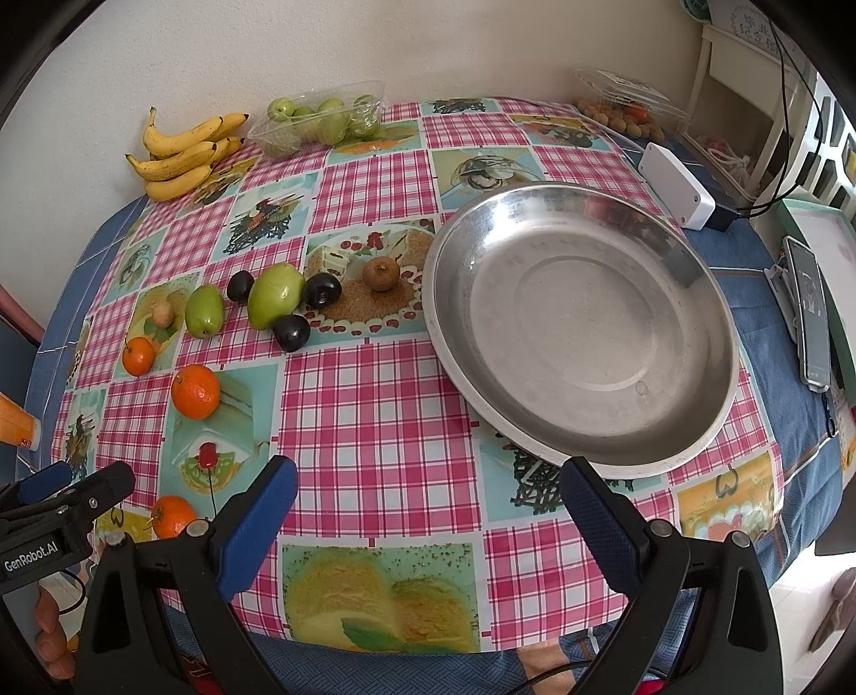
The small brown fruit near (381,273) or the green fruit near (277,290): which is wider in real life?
the green fruit
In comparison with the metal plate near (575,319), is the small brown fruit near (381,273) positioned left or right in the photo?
left
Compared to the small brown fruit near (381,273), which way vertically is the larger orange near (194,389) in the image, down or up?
down
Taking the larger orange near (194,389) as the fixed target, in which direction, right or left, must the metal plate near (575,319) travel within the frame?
left
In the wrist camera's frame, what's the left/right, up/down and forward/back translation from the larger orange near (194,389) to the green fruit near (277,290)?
right by 5.3 cm, up by 6.8 cm, forward by 2.5 cm
